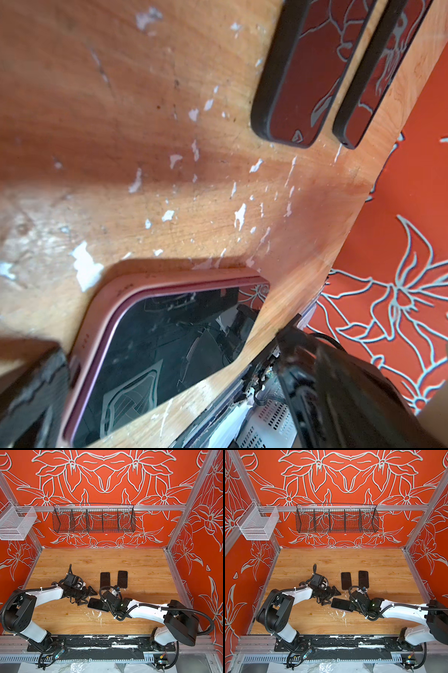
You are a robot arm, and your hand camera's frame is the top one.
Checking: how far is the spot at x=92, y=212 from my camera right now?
approx. 7.5 centimetres

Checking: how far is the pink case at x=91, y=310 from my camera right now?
approx. 9.0 centimetres

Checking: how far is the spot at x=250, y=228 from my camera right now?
approx. 17.8 centimetres

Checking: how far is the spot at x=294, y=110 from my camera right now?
approx. 13.3 centimetres

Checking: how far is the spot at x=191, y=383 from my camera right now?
approx. 16.3 centimetres

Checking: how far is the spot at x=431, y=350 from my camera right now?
approx. 64.3 centimetres

